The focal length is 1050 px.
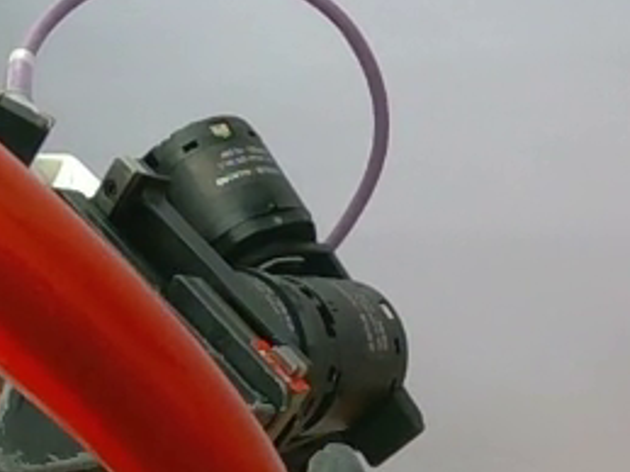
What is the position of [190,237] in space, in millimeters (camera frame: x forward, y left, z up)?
(312, 37, -1)

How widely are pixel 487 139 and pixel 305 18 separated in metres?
0.145

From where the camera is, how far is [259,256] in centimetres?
37.6

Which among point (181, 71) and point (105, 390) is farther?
point (181, 71)

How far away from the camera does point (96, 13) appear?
72.0 centimetres

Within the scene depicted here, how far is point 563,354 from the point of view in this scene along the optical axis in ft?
2.375

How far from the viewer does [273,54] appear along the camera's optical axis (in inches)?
28.00

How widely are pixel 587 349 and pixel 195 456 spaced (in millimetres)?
670

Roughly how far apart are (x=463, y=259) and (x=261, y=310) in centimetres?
43.2

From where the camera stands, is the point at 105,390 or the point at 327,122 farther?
the point at 327,122

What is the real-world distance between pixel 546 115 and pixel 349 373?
15.38 inches

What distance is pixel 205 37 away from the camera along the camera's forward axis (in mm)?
715

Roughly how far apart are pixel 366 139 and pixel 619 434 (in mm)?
273

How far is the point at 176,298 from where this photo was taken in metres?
0.281

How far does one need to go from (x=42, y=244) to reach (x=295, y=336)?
0.803ft

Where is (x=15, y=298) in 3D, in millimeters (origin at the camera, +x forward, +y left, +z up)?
(73, 21, -4)

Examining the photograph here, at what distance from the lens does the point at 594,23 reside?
0.678m

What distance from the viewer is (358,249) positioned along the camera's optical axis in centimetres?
72.7

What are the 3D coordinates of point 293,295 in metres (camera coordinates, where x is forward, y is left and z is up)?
(0.340, 0.007, -0.020)

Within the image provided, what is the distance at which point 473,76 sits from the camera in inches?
27.34
